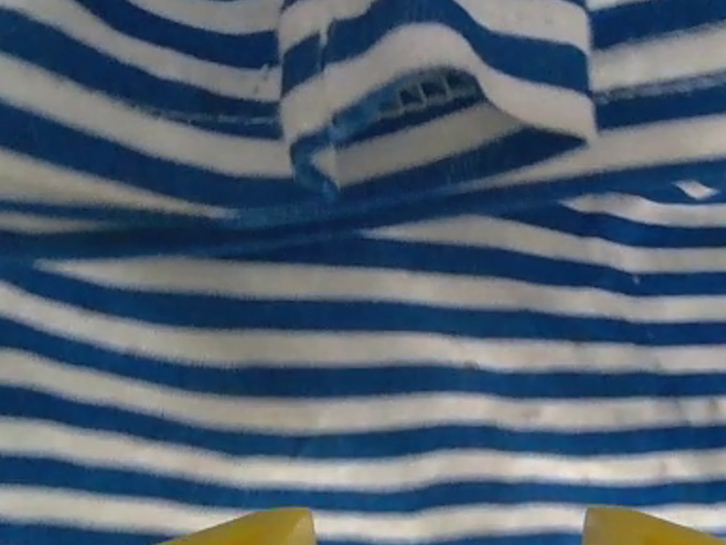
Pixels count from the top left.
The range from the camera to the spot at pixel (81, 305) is 117 mm.
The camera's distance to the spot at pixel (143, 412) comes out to 123 mm.
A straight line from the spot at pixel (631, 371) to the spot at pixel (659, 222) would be 28 mm long.
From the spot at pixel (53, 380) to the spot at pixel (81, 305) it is 13 mm.
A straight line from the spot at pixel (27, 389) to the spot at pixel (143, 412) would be 18 mm long.
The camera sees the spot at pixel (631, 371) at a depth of 129 mm.
